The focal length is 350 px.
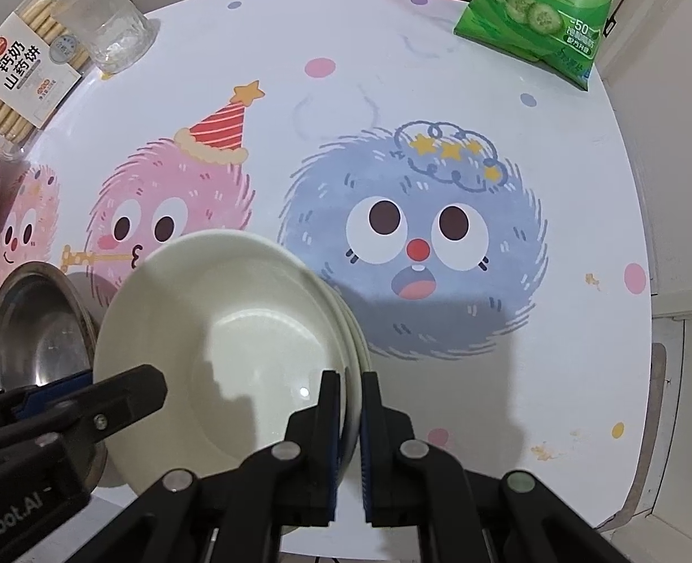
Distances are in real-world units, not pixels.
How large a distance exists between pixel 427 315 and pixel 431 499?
0.16m

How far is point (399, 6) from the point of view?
253 mm

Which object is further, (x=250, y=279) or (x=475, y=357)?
(x=475, y=357)

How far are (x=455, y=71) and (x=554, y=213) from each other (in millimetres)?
138

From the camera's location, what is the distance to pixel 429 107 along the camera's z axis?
0.23m

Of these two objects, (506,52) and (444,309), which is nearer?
(444,309)

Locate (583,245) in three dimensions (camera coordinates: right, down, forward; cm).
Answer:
(17.1, -2.7, 20.7)

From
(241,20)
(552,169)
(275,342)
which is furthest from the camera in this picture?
(241,20)

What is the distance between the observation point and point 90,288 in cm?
23.3

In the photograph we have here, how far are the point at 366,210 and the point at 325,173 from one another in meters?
0.04

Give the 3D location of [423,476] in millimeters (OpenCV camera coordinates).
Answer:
(17, 44, 68)

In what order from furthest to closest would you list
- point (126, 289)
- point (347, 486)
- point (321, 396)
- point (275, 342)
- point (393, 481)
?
point (347, 486)
point (275, 342)
point (126, 289)
point (321, 396)
point (393, 481)

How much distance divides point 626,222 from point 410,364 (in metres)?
0.21

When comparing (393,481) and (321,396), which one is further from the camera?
(321,396)

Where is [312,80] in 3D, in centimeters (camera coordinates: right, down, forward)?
(-2.7, -16.0, 24.3)

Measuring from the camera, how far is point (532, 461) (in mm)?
189

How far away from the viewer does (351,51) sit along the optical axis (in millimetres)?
246

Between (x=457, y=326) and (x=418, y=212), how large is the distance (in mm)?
77

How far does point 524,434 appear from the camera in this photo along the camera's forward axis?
0.19 meters

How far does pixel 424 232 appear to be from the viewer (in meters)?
0.22

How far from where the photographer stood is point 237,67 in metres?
0.25

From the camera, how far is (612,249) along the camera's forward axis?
0.671 ft

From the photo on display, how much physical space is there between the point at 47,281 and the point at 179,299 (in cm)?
14.9
